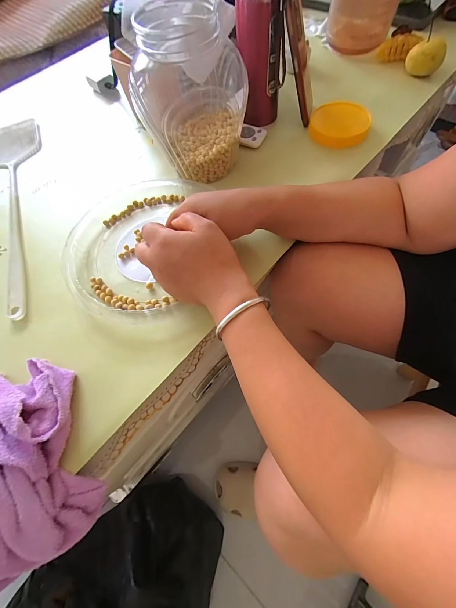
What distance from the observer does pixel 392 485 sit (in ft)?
0.591

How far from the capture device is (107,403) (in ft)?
0.972

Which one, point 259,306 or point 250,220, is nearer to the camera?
point 259,306

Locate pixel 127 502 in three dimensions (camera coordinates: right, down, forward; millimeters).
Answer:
(-204, 403, 567)

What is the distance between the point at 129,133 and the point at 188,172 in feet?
0.679

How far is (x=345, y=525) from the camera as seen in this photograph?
17.8cm

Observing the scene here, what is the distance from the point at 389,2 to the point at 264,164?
0.396 m

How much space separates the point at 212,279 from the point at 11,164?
1.631 ft

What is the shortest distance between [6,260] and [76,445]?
29.0 centimetres

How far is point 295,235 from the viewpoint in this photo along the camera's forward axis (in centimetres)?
33.6

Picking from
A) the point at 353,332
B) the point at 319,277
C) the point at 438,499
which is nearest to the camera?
the point at 438,499

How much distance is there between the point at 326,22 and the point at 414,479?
0.830m

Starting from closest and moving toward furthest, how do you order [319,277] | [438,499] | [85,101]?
[438,499]
[319,277]
[85,101]

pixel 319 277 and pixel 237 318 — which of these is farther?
pixel 319 277

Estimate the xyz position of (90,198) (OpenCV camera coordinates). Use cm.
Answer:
(-21.5, -16.8, 41.8)

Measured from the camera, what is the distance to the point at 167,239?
0.866 feet

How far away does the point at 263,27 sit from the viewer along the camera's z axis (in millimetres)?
357

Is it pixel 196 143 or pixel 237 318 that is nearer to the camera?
pixel 237 318

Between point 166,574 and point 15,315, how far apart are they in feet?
1.702

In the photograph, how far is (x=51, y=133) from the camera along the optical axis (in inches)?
20.55

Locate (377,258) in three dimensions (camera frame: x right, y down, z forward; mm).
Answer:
(195, -61, 336)

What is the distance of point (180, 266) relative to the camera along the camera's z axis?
26.5 centimetres

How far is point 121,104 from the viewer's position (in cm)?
54.7
